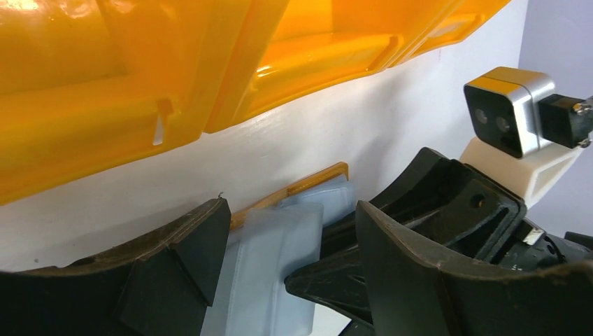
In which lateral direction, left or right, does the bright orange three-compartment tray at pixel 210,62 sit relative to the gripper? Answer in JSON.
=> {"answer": "left"}
